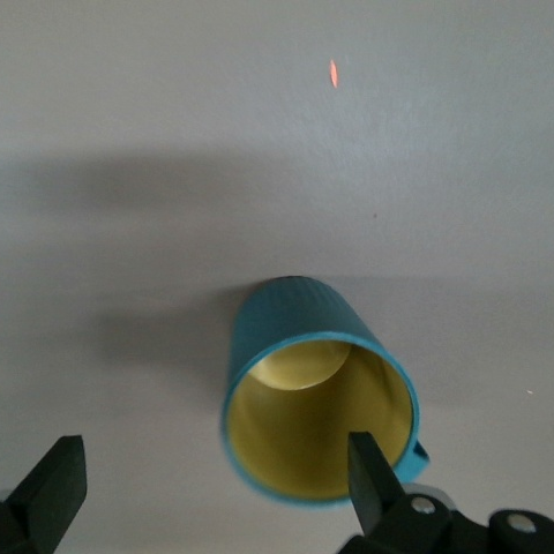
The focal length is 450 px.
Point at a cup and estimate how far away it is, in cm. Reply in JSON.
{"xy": [314, 380], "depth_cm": 28.7}
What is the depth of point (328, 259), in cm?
27.0
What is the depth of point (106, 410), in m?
0.295
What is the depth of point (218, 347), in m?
0.284
